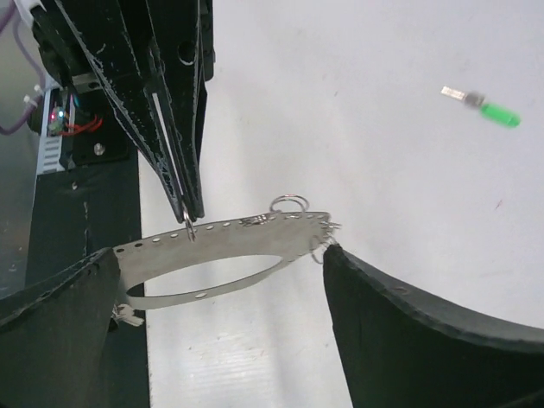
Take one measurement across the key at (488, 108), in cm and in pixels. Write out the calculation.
True span ≈ 9.6 cm
Endpoints: (449, 87), (518, 125)
Apparent span = sqrt((518 - 449)^2 + (125 - 87)^2) = 79 px
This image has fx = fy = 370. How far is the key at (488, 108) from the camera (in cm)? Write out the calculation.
Distance from the camera = focal length * true span / apparent span = 370 * 9.6 / 79 = 45.0 cm
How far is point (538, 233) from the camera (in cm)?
40.1
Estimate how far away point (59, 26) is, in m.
0.37
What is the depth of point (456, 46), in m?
0.54
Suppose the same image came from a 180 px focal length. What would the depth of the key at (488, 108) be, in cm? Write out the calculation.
Distance from the camera = focal length * true span / apparent span = 180 * 9.6 / 79 = 21.9 cm
